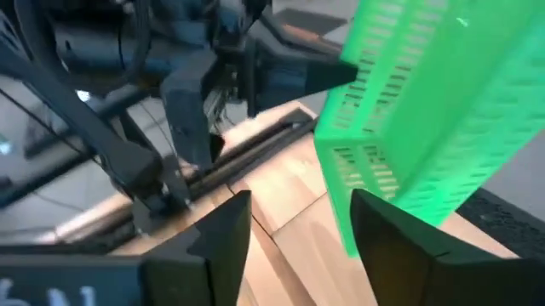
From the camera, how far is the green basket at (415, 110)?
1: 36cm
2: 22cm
2
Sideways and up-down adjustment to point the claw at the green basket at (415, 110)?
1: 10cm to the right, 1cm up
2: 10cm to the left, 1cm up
1
